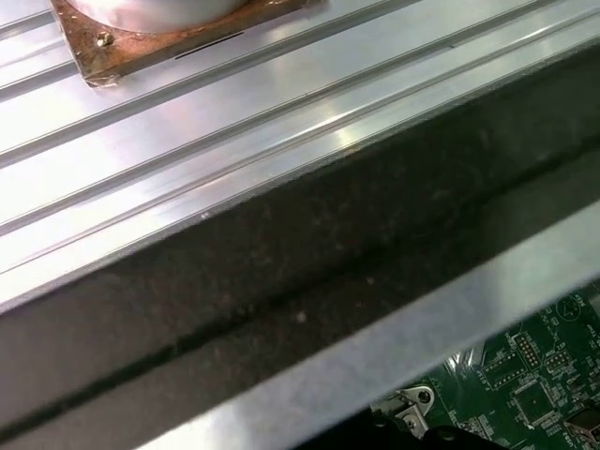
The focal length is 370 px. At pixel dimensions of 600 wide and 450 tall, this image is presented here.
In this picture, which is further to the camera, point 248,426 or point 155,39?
point 155,39

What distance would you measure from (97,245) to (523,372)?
23.1cm

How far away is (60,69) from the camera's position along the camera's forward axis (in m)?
0.217

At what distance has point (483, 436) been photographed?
0.166 metres

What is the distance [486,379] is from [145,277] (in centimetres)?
18.6

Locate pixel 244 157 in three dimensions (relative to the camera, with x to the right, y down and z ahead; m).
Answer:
(-0.034, -0.043, 0.222)

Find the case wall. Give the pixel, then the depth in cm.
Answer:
[280,309], 2.9 cm

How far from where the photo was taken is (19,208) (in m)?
0.206

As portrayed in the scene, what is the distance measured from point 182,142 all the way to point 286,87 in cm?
7.2

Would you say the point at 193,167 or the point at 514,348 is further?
the point at 193,167

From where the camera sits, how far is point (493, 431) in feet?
0.547

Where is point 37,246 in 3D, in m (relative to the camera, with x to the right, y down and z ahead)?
(-0.147, 0.009, 0.206)

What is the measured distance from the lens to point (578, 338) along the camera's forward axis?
17.7 centimetres

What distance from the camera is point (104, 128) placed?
0.705ft

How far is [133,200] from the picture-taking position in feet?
0.699

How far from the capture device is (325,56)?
9.14 inches

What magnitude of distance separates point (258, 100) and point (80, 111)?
0.104 metres

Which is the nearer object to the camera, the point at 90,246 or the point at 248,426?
the point at 248,426
